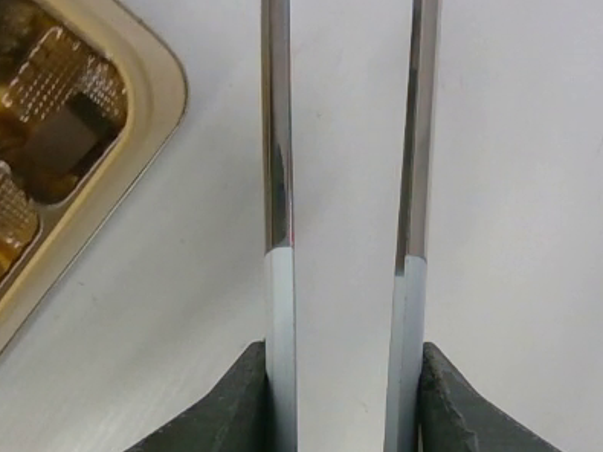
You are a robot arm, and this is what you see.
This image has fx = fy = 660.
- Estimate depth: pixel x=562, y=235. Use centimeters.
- 34.2 cm.
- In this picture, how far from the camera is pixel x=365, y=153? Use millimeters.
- 333 mm.
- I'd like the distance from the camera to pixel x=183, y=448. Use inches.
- 3.4 in.
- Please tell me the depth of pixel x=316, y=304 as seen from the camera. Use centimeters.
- 31.4 cm.
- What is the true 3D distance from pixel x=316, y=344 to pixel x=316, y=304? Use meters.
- 0.019 m.
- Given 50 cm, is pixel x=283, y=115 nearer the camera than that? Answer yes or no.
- Yes.
